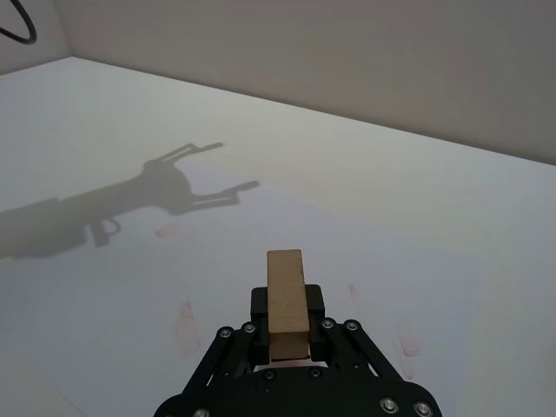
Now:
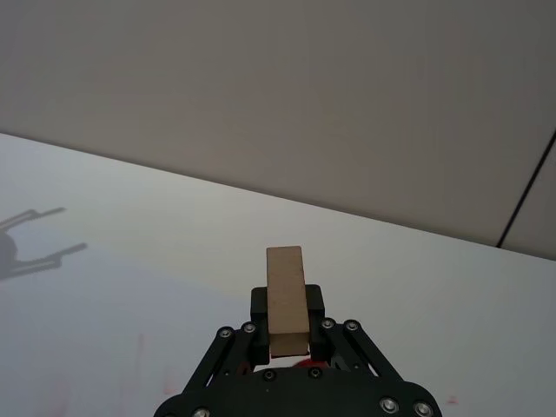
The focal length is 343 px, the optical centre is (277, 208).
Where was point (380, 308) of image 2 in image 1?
out of view
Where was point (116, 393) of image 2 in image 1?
hidden
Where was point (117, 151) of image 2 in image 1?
[262, 87]
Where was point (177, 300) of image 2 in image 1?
[381, 249]
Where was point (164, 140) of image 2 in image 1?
[322, 72]
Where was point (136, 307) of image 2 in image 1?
[336, 254]
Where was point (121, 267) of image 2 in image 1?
[303, 208]
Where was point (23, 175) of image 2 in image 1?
[174, 110]
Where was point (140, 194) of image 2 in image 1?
[298, 131]
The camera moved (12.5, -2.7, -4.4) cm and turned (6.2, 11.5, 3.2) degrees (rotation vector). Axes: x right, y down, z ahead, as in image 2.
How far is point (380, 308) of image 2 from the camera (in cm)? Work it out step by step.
Same point in image 1: out of view, so can't triangulate
Depth: about 32.9 cm
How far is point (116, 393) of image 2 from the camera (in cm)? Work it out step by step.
Same point in image 1: hidden, so can't triangulate
Depth: about 24.7 cm
